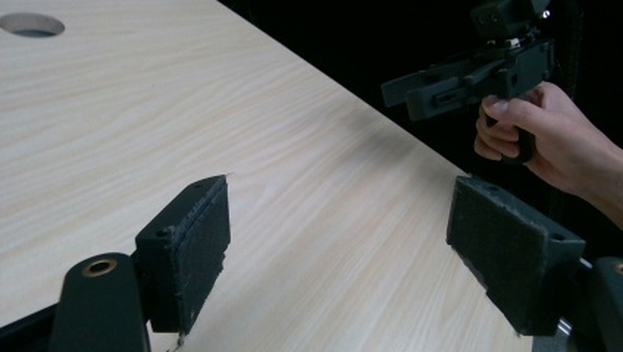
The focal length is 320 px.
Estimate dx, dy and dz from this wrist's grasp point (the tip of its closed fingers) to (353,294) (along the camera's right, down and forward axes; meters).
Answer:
(0.019, 0.075, 0.108)

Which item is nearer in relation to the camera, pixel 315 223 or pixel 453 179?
pixel 315 223

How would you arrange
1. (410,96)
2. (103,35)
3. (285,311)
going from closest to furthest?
(285,311) < (410,96) < (103,35)

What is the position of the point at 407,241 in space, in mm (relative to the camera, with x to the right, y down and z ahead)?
(82, 55, 271)

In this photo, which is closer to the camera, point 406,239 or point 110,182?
point 110,182

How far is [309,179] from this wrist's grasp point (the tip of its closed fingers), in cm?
17.1

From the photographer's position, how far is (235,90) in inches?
13.47

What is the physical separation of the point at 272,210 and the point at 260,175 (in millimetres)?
37

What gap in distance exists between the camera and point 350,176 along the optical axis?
1.000ft

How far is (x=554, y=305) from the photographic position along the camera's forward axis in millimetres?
70

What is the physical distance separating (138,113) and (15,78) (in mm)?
96

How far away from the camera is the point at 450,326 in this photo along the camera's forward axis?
0.747ft

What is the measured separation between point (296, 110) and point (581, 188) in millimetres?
275

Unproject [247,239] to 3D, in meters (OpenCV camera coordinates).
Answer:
(-0.045, 0.045, 0.224)

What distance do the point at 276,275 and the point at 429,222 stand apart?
0.158 meters

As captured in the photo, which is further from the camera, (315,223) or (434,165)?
(434,165)

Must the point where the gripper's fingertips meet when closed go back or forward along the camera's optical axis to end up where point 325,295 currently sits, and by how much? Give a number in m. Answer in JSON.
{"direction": "forward", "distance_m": 0.100}

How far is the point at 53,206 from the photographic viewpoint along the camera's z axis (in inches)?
7.76

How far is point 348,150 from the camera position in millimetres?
333

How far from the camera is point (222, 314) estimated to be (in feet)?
0.609

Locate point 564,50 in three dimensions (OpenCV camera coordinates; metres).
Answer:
(0.203, -0.101, 0.253)

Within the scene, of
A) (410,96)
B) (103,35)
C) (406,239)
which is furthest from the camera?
(103,35)

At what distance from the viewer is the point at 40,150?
0.721ft

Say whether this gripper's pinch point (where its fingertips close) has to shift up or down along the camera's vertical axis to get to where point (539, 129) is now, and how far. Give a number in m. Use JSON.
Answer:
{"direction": "up", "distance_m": 0.044}

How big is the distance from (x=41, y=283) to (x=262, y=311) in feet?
0.388

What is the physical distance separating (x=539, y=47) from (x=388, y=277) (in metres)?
0.208

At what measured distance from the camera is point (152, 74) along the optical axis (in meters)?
0.316
